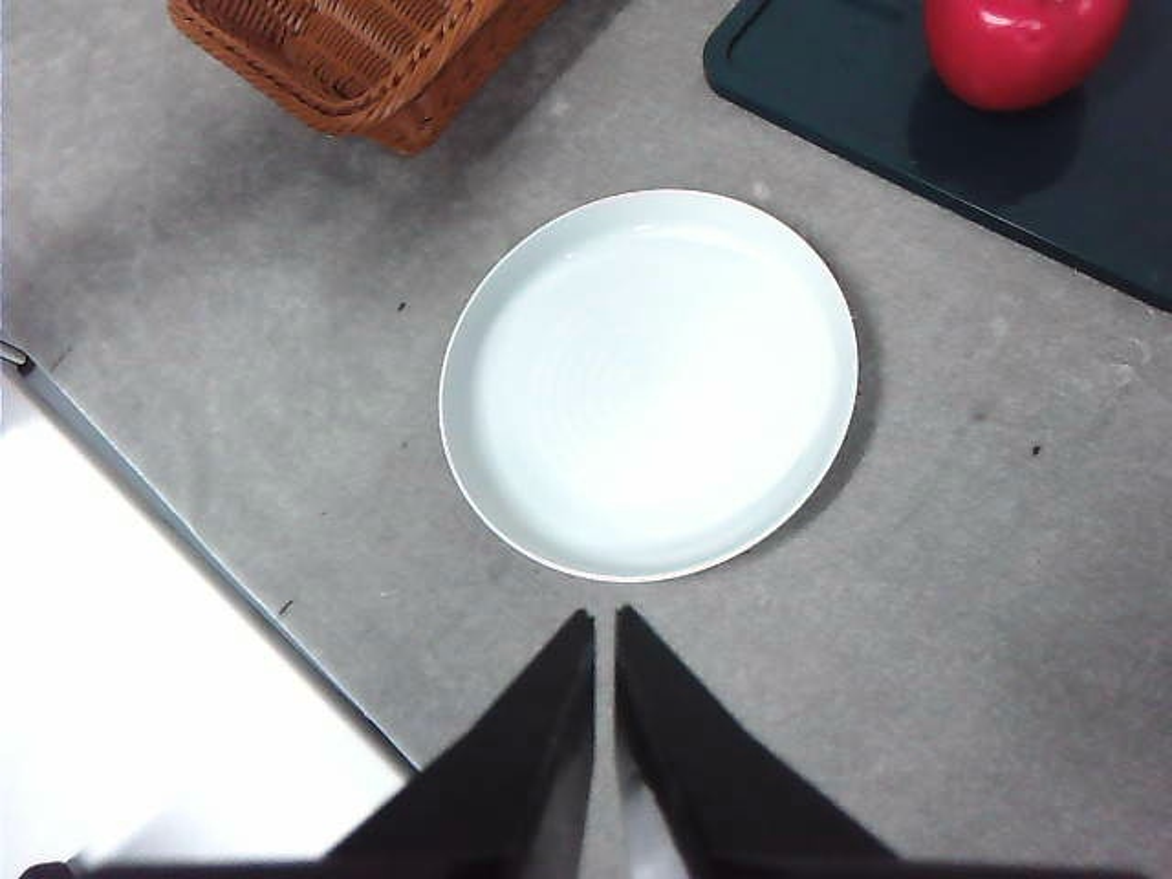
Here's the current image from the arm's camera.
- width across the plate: 184mm
